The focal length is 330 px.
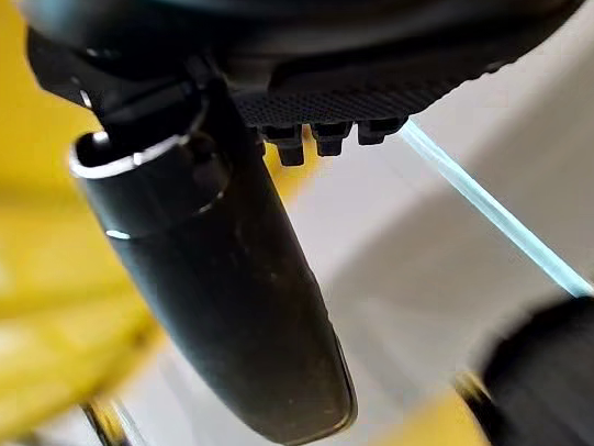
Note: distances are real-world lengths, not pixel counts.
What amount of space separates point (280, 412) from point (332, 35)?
9.2 cm

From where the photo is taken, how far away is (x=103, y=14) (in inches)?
1.88

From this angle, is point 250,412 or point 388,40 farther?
point 250,412

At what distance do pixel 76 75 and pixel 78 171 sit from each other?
0.048 feet

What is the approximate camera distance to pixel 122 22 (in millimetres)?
49

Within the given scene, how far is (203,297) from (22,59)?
0.676 ft

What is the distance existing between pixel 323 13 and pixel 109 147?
4.1cm

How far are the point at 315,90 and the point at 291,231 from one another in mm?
31

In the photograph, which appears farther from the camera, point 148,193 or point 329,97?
point 329,97

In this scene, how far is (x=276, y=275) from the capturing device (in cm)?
7.1

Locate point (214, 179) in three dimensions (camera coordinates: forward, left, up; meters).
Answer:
(0.058, 0.014, 0.008)

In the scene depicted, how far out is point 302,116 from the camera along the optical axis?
0.081 m

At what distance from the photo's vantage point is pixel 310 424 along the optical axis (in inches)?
3.81

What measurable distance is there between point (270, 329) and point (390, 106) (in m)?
0.058

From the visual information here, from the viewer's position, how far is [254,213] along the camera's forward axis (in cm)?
6.4

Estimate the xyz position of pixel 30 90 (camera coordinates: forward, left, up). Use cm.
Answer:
(20.1, 15.8, 7.8)

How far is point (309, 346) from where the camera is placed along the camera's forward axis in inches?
3.34

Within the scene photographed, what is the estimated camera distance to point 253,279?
68mm

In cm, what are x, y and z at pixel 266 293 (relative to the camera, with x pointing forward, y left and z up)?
(7.1, 0.7, -1.5)

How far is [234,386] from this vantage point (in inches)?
3.21

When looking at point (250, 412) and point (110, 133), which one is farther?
point (250, 412)
